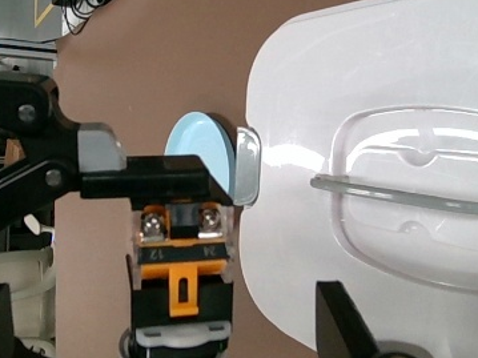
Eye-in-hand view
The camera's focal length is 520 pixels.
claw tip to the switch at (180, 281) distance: 12mm.
